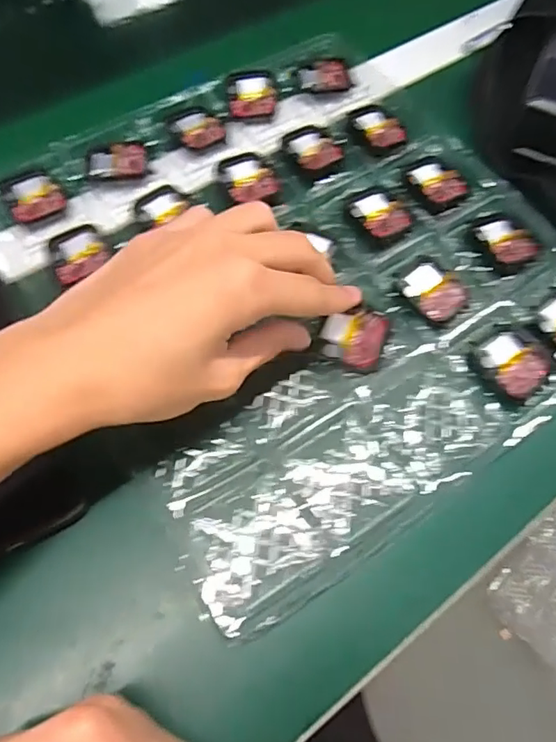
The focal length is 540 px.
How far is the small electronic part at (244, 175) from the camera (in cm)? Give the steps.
Opposite edges: (216, 179), (278, 179)
True span ~ 4.3 cm
Span in the image = 278 - 216 = 62 px
Distance = focal length * true span / span in the image = 540 * 4.3 / 62 = 37.5 cm
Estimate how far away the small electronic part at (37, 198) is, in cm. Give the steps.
Opposite edges: (7, 209), (63, 187)
True span ~ 4.0 cm
Span in the image = sqrt((63 - 7)**2 + (209 - 187)**2) = 60 px
Distance = focal length * true span / span in the image = 540 * 4.0 / 60 = 36.0 cm
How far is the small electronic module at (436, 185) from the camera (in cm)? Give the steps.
Opposite edges: (415, 163), (457, 205)
True span ~ 4.3 cm
Span in the image = sqrt((457 - 415)**2 + (205 - 163)**2) = 59 px
Distance = focal length * true span / span in the image = 540 * 4.3 / 59 = 39.4 cm
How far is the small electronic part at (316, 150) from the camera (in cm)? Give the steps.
Opposite edges: (291, 164), (339, 142)
True span ~ 3.9 cm
Span in the image = sqrt((339 - 291)**2 + (164 - 142)**2) = 53 px
Distance = focal length * true span / span in the image = 540 * 3.9 / 53 = 39.7 cm
